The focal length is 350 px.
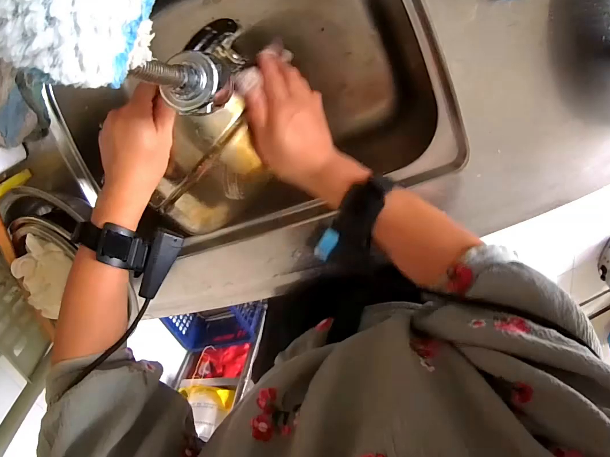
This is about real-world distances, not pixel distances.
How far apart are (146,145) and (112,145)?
0.034m

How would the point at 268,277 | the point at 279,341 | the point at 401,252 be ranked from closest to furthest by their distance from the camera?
the point at 401,252 < the point at 279,341 < the point at 268,277

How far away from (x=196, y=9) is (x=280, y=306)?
0.482 m

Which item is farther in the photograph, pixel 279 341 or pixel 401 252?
pixel 279 341

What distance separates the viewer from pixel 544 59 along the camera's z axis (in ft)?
0.990

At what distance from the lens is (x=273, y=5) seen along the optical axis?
18.48 inches

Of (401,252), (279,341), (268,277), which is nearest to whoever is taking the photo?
(401,252)

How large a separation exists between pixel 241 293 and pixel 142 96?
1.027 feet

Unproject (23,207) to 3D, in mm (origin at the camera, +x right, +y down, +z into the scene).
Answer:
(-436, -18, 422)

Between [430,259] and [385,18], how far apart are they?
0.360 metres

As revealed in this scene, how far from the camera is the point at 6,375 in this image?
56.2 centimetres

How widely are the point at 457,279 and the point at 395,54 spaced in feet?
1.150

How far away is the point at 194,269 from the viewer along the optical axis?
498 millimetres

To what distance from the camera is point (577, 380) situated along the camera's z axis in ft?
0.457

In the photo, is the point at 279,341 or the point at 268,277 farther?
the point at 268,277

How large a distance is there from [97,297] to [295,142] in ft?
0.756

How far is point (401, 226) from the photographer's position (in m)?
0.296

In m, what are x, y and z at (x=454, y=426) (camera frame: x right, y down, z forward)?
(0.086, 0.116, 0.167)

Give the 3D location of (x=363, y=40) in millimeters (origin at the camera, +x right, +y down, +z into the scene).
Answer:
(91, -278, 468)

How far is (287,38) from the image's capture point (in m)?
0.507

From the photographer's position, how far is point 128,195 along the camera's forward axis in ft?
0.912

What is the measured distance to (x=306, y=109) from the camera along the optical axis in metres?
0.345
